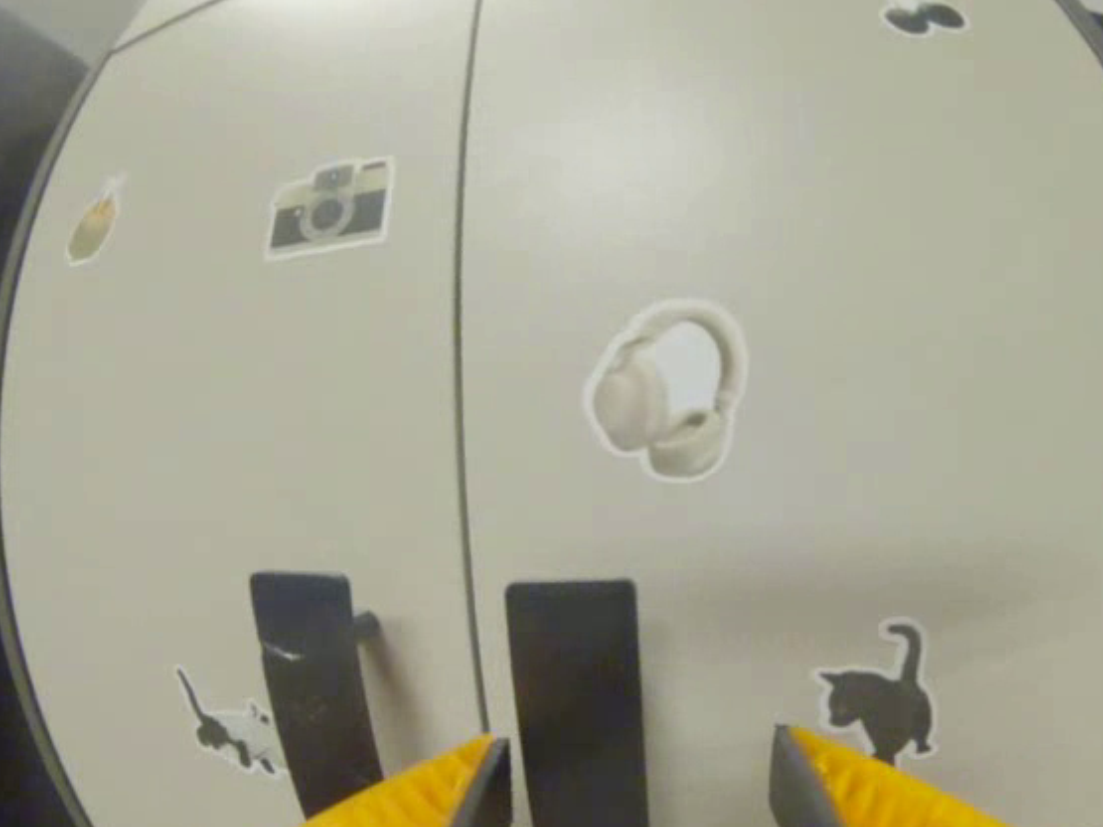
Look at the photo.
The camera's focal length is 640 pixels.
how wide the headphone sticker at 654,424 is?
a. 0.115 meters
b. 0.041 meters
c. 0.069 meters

b

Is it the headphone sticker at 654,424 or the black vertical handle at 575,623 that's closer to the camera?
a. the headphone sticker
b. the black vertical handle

b

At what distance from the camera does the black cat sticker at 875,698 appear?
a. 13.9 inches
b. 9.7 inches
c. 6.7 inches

c

